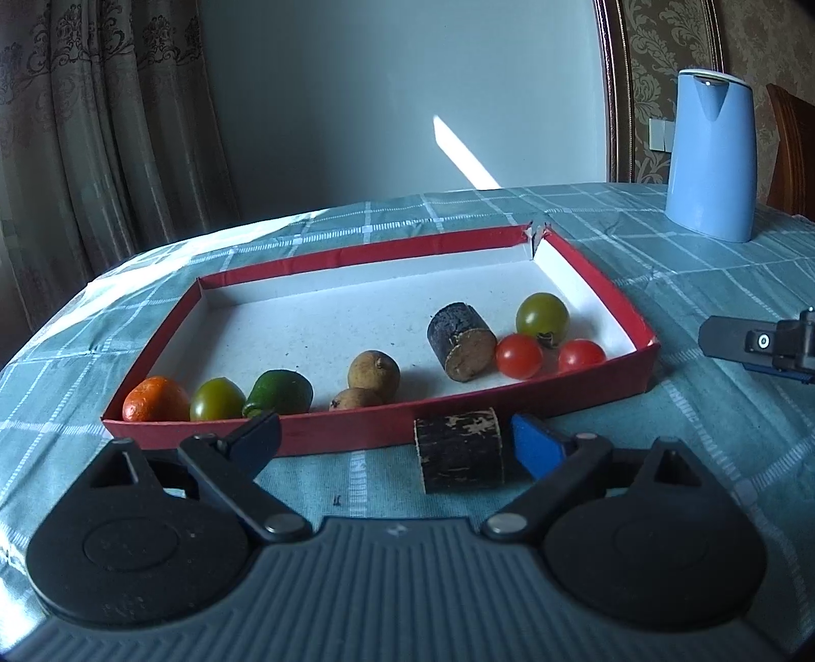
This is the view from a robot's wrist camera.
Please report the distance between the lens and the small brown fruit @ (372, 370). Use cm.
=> roughly 19.5 centimeters
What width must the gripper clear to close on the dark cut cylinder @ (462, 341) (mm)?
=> roughly 33 millimeters
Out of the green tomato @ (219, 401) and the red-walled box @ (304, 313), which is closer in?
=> the green tomato
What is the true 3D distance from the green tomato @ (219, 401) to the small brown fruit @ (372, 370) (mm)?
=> roughly 82 millimeters
